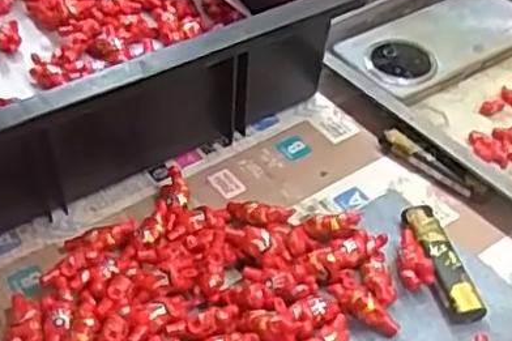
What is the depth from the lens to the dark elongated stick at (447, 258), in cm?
43.9
